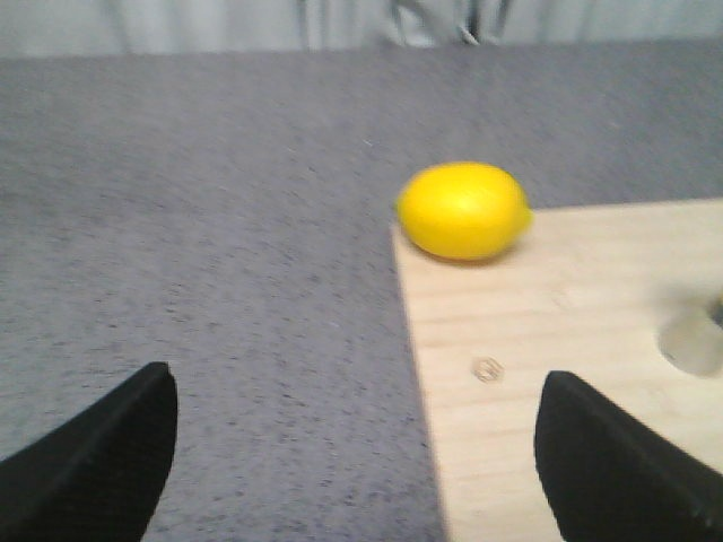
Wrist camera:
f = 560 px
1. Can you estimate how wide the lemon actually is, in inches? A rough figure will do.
roughly 3 inches
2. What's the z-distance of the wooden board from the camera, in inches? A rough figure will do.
roughly 14 inches
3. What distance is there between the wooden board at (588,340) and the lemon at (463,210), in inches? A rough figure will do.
roughly 4 inches
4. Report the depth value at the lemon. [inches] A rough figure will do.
roughly 14 inches
